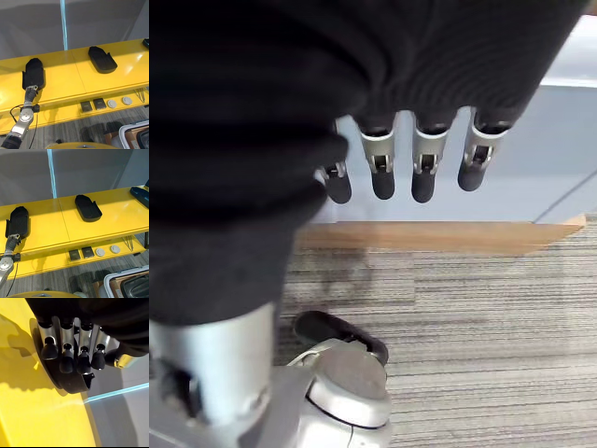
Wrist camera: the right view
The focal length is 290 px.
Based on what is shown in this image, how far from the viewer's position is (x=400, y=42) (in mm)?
64

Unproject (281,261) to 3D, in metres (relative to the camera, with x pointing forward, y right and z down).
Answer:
(0.083, -0.026, 0.011)

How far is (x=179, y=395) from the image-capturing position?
106 millimetres

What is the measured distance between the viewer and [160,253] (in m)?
0.07

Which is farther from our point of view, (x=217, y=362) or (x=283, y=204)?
(x=217, y=362)

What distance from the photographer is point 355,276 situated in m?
0.59

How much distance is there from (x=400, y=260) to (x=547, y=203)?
0.31m

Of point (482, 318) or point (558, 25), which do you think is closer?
point (558, 25)

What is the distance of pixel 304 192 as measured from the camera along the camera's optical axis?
0.07m

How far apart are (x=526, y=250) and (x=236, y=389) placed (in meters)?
0.61

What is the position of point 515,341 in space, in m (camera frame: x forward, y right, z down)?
(0.567, 0.285, 0.235)

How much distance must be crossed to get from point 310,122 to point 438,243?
53.2cm

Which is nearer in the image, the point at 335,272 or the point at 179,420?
the point at 179,420

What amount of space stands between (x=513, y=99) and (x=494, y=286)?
57.8 cm

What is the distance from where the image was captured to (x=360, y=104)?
72 millimetres

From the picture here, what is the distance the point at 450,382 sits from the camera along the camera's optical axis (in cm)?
54.2

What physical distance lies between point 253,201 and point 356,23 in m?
0.04

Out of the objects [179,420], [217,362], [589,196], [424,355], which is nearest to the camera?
[217,362]

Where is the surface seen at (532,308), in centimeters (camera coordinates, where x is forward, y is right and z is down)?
(58.7, 32.8, 17.5)

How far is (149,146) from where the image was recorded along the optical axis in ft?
0.18

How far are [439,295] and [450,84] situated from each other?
0.55 metres

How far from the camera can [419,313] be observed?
1.884 ft

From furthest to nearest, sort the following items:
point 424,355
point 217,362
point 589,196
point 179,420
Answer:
point 424,355 → point 589,196 → point 179,420 → point 217,362
